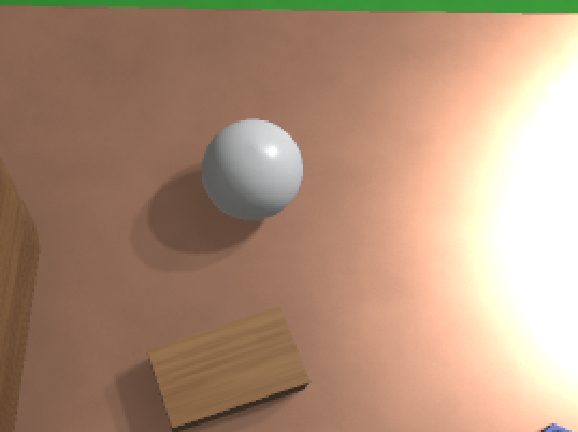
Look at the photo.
1. How far would I have to move to get from the block near [226, 368] to the ball near [252, 170] in a straight line, in m? Tell me briefly.
Estimated: 0.087 m.
2. Checking: how far is the block near [226, 368] from my camera right now, in m? Tell me briefly.
Depth: 0.333 m.
3. What is the depth value of the ball near [252, 170], in m? Tell me briefly.
It's about 0.343 m away.
4. Give me the depth of pixel [7, 190]. (Unit: m) Tell me briefly.
Roughly 0.297 m.
5. In this picture, how far from the camera is pixel [359, 231], in m? Tell me briefly.
Estimated at 0.387 m.
6. Work out how far pixel [177, 252] is from pixel [400, 78]. (Unit: m) Tell me briefly.
I'd say 0.152 m.
